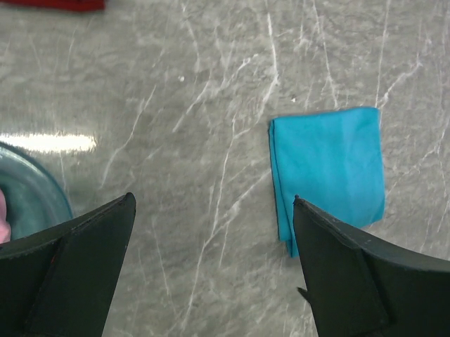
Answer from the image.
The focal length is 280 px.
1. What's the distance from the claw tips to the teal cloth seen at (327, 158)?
Estimated at 32.9 centimeters.
